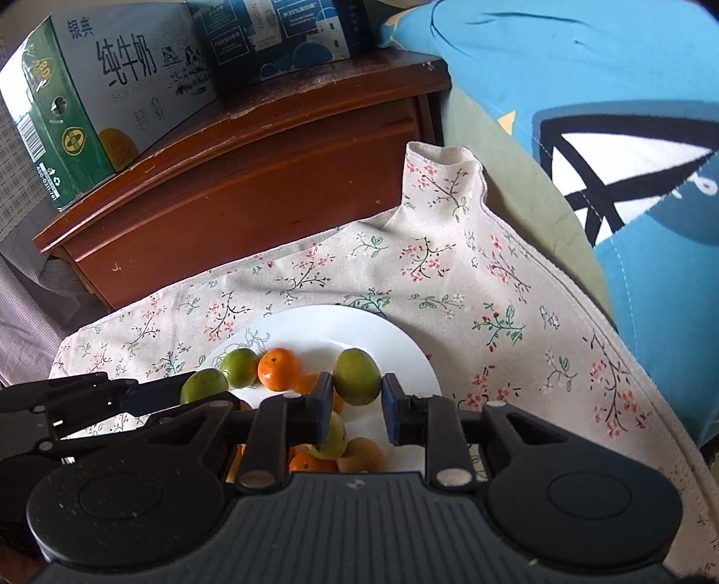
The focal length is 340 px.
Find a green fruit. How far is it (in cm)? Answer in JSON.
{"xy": [358, 378], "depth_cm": 13.9}
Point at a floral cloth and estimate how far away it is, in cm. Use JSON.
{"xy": [503, 327], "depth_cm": 23.2}
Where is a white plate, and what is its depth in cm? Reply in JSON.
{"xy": [318, 333], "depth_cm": 26.8}
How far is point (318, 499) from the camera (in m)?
0.051
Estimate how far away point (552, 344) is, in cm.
18.2
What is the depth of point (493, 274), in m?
0.244
